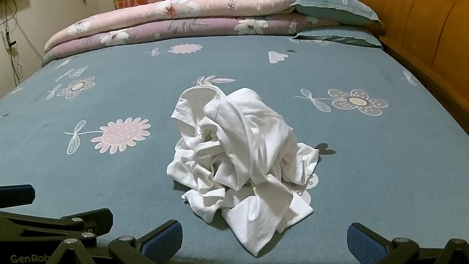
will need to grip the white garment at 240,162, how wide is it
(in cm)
26

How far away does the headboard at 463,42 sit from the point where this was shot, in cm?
53

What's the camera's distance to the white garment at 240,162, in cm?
33

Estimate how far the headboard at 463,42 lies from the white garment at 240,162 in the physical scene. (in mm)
744

